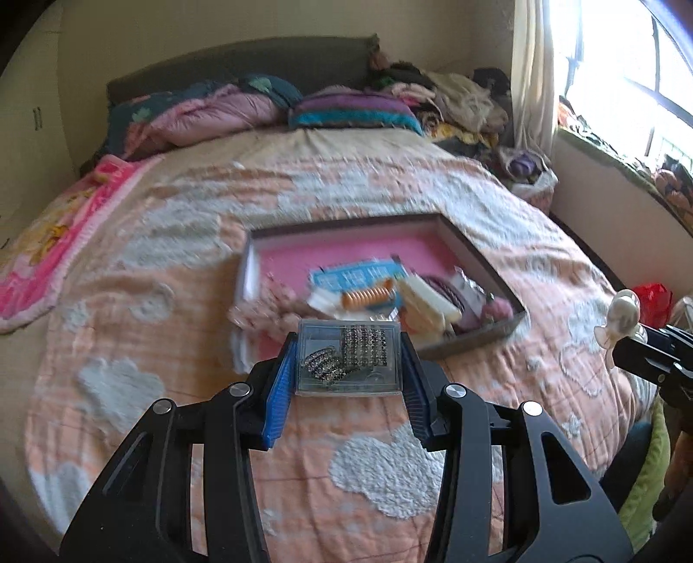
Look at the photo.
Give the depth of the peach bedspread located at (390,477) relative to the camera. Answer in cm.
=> Depth: 16.8 cm.
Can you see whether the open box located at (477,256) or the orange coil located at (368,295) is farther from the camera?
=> The more distant is the open box.
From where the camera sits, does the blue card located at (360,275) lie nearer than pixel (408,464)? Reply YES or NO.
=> NO
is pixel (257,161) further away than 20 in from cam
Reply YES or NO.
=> YES
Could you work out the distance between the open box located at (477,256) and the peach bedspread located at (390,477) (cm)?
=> It comes to 28.8 cm.
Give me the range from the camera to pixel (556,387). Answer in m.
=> It's roughly 0.212 m from the lens.
